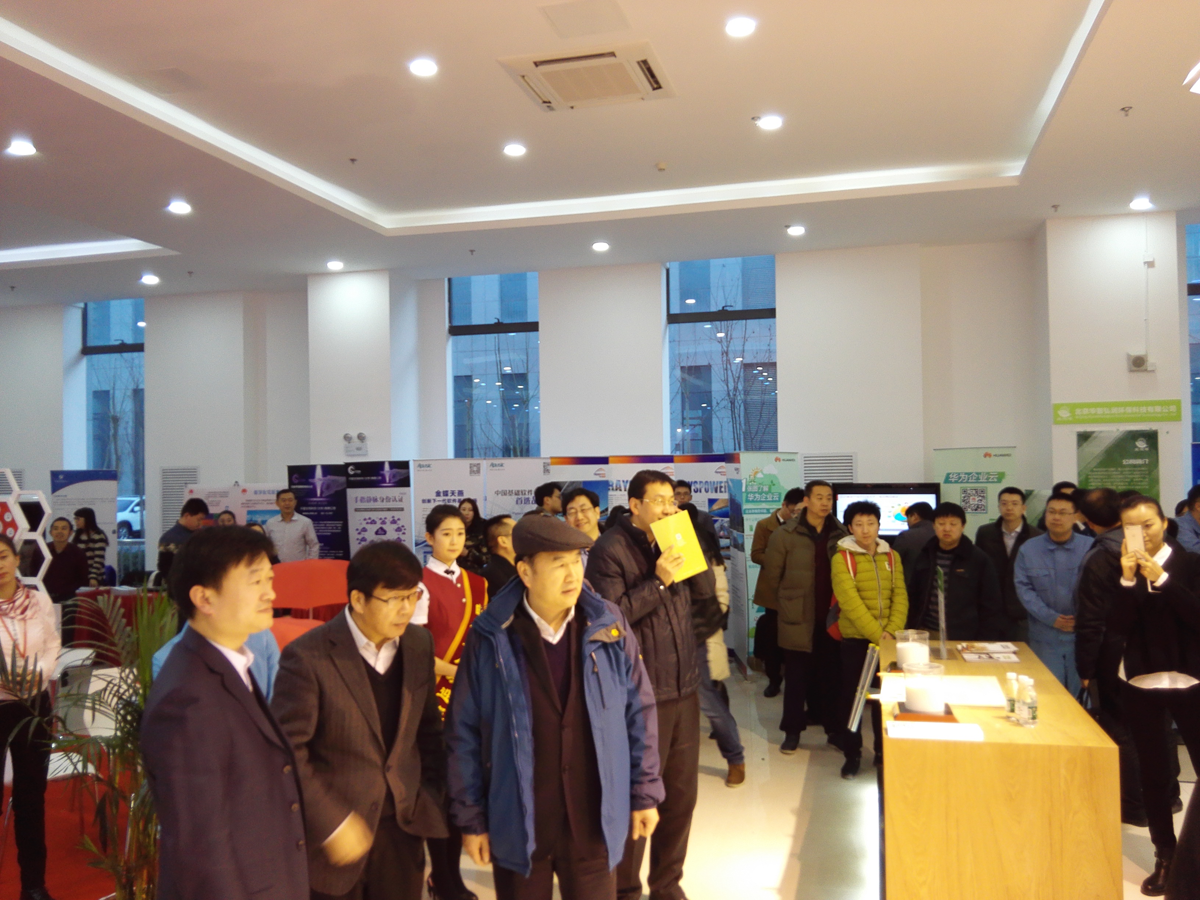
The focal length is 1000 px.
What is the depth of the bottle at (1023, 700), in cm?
380.0
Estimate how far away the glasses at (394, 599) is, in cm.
282.0
